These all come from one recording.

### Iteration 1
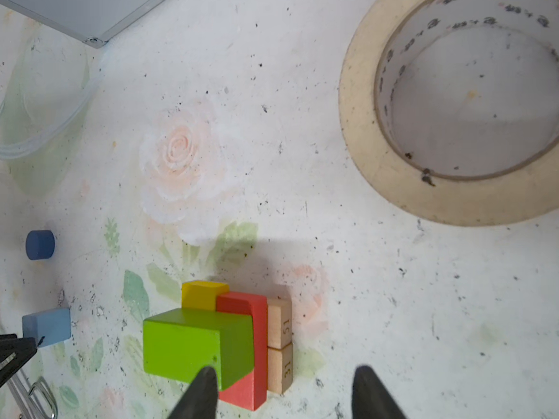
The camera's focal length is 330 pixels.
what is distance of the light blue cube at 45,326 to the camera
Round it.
32 centimeters

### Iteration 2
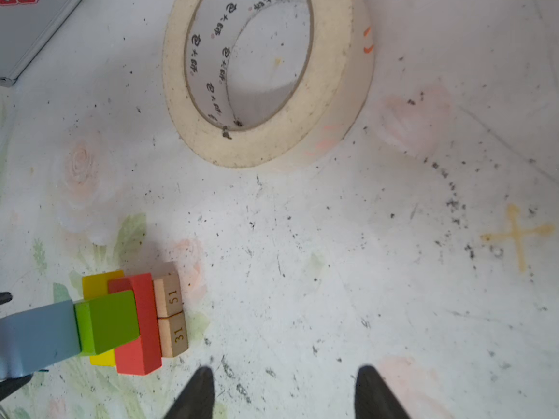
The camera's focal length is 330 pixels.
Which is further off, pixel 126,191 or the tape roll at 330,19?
pixel 126,191
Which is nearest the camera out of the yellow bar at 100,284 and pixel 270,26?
pixel 270,26
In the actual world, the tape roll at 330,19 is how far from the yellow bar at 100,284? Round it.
22 centimeters
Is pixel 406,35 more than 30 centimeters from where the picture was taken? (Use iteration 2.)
no
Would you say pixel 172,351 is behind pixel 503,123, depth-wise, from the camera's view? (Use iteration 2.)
yes
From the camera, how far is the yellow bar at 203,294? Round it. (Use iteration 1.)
22 centimeters
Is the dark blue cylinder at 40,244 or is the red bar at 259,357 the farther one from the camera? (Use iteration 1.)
the dark blue cylinder
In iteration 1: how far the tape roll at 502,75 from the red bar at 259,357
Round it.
20 centimeters
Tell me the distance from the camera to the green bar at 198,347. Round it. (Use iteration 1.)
18 centimeters
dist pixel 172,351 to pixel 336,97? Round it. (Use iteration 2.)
19 centimeters
